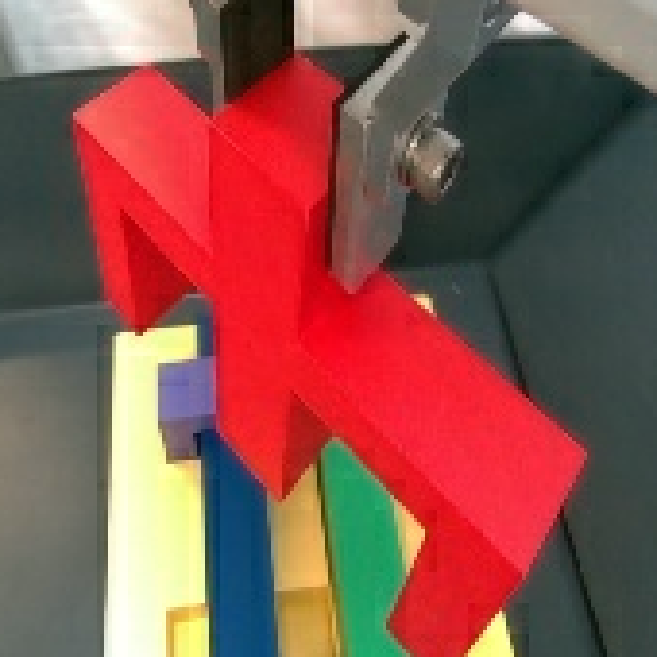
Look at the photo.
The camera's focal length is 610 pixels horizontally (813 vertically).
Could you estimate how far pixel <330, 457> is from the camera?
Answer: 36cm
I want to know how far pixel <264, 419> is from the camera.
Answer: 18cm
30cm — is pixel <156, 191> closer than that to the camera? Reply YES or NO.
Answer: YES
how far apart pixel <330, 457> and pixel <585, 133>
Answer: 29cm
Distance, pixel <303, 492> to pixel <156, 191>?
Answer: 24cm
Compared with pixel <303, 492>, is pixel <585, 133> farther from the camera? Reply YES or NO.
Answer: YES
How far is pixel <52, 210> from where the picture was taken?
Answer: 44cm
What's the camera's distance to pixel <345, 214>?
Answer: 13cm
